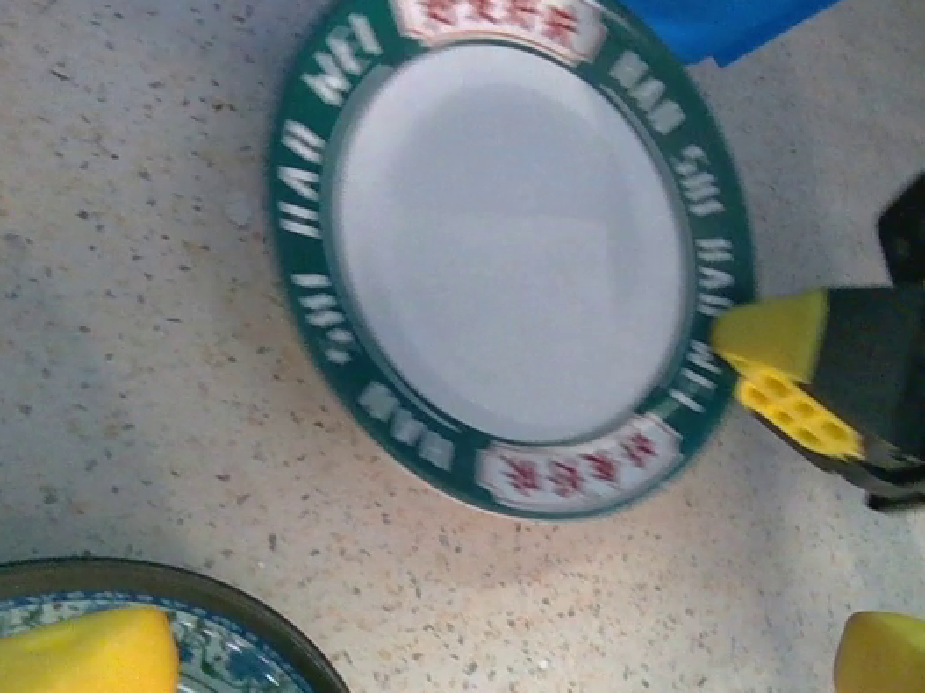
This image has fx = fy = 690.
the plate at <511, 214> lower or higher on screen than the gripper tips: Higher
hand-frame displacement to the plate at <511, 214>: Right 0.002 m / up 0.022 m / forward 0.169 m
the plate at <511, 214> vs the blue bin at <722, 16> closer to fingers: The plate
